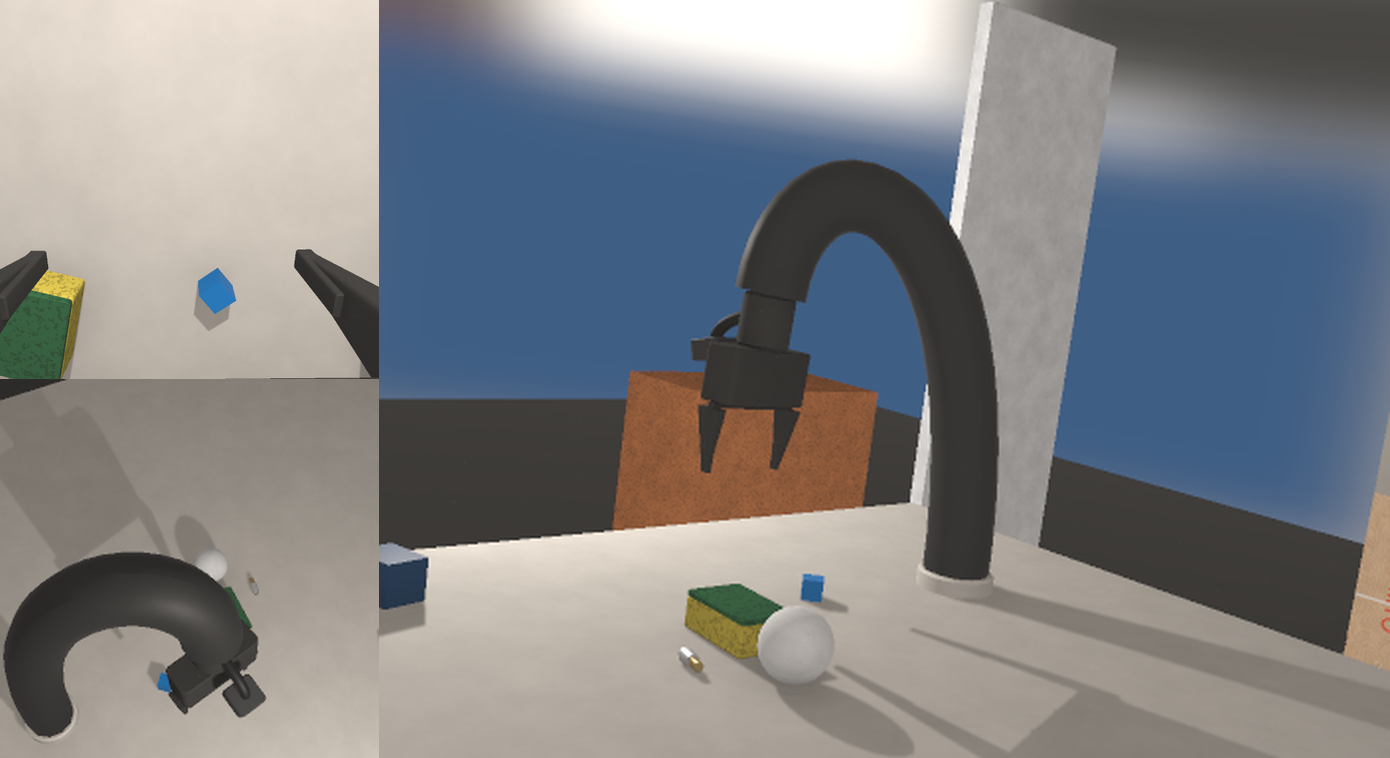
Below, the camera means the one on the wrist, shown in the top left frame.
Q: How far laterally do the gripper fingers have to travel to be aligned with the sponge at pixel <41, 330>? [cm] Just the number. Positive means right.
A: -11.0
Q: What's the spacing between the jaw tips and the block at pixel <216, 291>? [cm] Just the number.
A: 13.5
Q: how far ahead along the gripper direction is the sponge at pixel <41, 330>
[cm] Just the number.
A: 9.1
Q: From the wrist camera's point of view, how high or low is the sponge at pixel <41, 330> relative to the gripper's aim? [cm] Just the number. Positive means down.
A: 11.8
